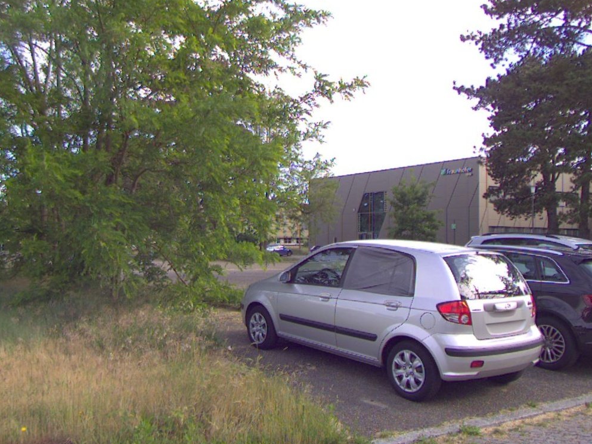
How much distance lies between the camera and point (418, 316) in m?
5.90

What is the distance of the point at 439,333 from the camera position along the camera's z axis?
5.71m

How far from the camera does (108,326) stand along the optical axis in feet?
25.2

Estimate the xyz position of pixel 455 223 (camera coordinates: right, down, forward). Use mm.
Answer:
(16584, 231, 65402)

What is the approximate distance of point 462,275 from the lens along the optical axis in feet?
23.5

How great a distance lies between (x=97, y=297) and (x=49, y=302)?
3.40ft

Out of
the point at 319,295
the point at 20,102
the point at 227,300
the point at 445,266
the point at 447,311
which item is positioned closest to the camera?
the point at 447,311

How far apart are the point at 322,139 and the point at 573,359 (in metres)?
5.97

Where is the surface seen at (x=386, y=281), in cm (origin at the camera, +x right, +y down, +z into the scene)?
(92, 60, 628)

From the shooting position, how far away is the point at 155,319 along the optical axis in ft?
23.8

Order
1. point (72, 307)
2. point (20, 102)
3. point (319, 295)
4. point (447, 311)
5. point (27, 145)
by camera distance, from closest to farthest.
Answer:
point (447, 311), point (319, 295), point (27, 145), point (72, 307), point (20, 102)

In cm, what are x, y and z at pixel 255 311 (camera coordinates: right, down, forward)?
(-55, 116, 786)

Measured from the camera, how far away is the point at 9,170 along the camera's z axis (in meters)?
8.08

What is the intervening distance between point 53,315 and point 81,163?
222 cm

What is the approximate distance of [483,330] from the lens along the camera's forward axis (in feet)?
19.3

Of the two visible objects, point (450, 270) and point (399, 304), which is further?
point (450, 270)

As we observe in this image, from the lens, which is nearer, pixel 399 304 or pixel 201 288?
pixel 399 304

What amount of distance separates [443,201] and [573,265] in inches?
2377

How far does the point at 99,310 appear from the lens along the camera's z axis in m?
8.34

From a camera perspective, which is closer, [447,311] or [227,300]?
[447,311]

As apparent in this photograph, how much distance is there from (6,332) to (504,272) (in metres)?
6.18

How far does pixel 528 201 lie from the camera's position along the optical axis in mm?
48627

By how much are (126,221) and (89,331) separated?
5.05ft
